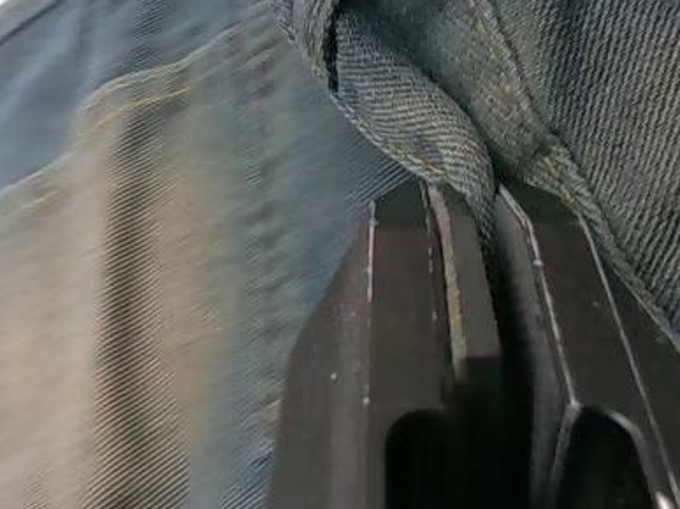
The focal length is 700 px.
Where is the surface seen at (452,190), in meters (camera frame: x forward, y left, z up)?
(0.082, -0.013, 0.008)

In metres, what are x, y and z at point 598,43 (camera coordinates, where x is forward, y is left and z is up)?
(0.088, -0.034, 0.028)

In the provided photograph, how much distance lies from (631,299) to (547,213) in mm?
12

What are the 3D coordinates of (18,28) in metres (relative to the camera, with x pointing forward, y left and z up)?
(0.210, 0.095, 0.067)

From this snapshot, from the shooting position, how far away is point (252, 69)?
136 millimetres

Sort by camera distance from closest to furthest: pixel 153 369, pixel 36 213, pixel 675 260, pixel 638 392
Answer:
pixel 638 392 → pixel 675 260 → pixel 153 369 → pixel 36 213

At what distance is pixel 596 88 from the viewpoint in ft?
0.29

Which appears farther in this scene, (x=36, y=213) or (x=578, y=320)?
(x=36, y=213)

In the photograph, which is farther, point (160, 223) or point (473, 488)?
point (160, 223)

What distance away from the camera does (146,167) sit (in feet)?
0.52

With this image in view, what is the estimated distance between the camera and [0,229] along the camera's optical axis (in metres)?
0.20

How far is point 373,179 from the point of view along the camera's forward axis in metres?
0.12

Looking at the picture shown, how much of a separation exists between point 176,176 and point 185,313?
31 mm

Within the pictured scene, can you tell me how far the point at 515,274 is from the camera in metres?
0.07

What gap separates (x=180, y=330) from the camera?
5.45 inches

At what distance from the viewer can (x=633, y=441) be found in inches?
2.14

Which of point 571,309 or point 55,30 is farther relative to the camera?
point 55,30

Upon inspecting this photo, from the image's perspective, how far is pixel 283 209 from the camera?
12.5 centimetres

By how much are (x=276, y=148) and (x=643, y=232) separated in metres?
0.07

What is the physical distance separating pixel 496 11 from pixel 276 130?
0.05 meters

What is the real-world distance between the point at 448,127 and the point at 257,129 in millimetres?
58

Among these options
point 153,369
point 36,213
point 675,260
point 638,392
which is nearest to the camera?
point 638,392

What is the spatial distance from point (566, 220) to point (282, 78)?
0.07 metres
